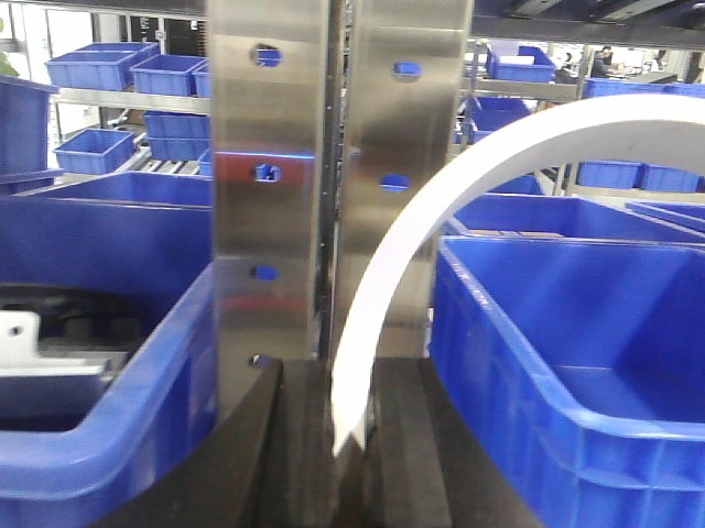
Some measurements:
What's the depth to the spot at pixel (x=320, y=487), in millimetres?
around 81 mm

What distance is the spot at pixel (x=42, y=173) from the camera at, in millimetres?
around 861 mm

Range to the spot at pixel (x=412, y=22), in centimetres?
around 22.7 cm

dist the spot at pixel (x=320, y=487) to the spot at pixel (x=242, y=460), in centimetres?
around 1.2 cm

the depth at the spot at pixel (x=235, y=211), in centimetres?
around 25.7 cm

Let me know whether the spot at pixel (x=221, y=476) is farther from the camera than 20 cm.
no

